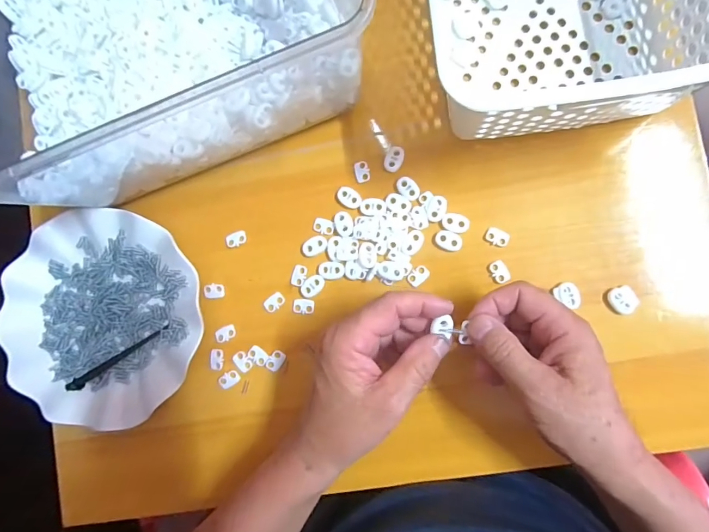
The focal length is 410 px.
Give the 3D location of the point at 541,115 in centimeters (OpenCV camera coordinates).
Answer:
(13.1, -10.5, 27.6)

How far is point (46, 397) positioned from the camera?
1.234ft

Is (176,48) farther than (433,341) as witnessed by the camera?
Yes

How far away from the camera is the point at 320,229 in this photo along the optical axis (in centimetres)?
36.1

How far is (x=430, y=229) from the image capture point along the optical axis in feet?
1.130

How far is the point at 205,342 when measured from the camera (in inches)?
14.65

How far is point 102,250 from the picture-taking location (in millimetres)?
382

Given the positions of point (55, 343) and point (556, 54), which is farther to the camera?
point (55, 343)

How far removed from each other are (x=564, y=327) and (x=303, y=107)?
9.48 inches

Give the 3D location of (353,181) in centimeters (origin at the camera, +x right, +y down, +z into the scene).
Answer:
(0.0, -7.4, 35.8)

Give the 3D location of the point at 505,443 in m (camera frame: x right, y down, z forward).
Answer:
(0.128, 0.149, 0.339)

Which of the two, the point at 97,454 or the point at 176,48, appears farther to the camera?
the point at 97,454

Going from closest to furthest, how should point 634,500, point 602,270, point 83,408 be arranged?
1. point 634,500
2. point 602,270
3. point 83,408

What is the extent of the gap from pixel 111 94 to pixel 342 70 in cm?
18.8

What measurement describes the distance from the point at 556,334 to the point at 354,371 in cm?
13.2

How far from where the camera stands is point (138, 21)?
1.149ft

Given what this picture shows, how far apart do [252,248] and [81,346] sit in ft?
0.585

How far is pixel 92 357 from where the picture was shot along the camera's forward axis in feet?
1.254

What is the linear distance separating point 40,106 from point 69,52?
0.052m

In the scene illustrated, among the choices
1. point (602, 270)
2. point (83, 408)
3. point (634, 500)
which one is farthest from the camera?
point (83, 408)

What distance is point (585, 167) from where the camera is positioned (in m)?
0.321

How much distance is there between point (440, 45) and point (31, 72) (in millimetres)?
339

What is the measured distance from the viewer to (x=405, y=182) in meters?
0.348
